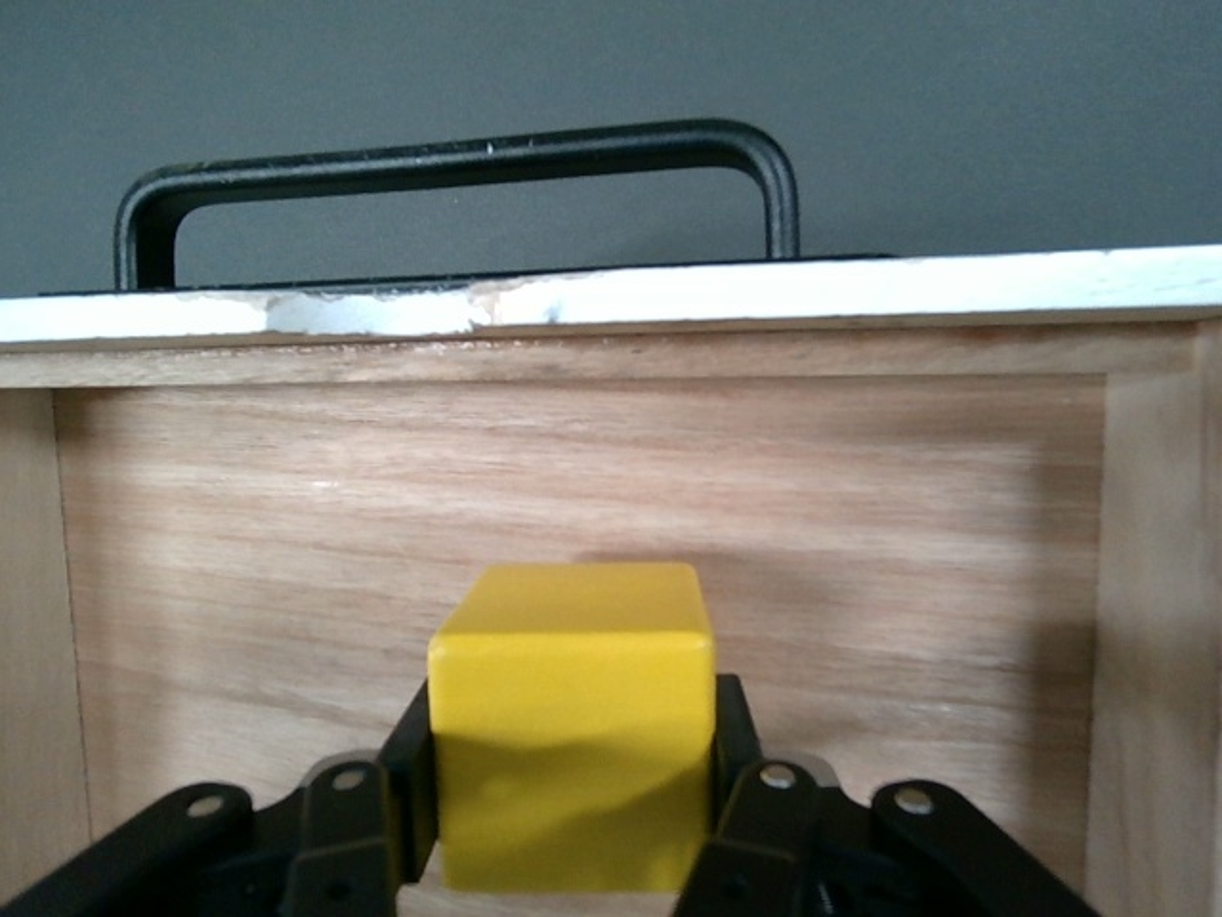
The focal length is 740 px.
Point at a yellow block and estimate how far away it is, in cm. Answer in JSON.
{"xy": [569, 669], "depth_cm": 12.7}
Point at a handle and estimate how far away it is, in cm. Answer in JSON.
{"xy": [159, 201], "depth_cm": 17.6}
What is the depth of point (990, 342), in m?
0.138
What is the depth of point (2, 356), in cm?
17.1
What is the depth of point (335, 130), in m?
0.312
